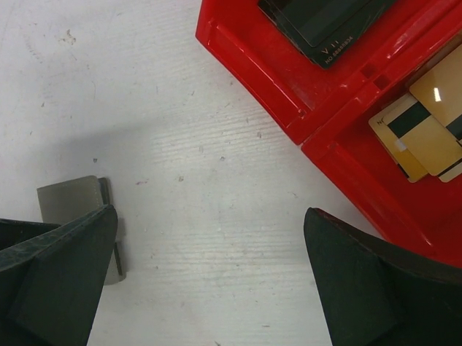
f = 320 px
Operator: After a pan to centre the red plastic tray @ 457,222 that goes twice as far as needed, on which side of centre does the red plastic tray @ 457,222 end up, right or left?
Robot: left
Operator: Which side, right or left, should the arm veer to avoid clipping the red plastic tray @ 457,222?
Robot: left
